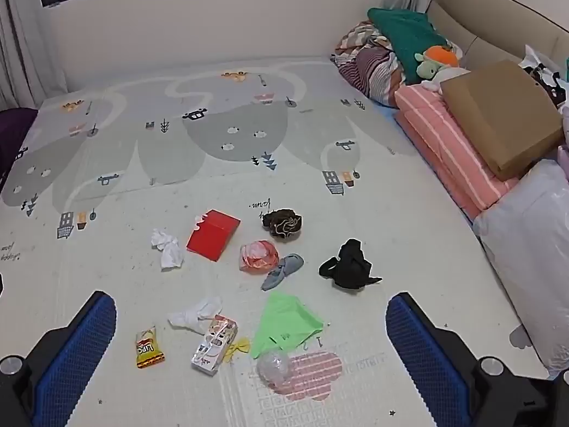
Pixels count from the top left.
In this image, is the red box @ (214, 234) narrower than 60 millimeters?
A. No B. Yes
A. No
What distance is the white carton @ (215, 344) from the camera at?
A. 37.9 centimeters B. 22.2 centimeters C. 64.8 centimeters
C. 64.8 centimeters
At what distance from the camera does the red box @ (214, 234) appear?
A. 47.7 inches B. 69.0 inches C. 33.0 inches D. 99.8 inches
C. 33.0 inches
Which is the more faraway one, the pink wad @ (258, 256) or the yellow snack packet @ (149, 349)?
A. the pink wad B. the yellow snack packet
A. the pink wad
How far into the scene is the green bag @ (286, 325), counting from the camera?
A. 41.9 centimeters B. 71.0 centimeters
B. 71.0 centimeters
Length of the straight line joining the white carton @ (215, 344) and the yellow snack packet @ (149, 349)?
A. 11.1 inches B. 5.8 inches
B. 5.8 inches
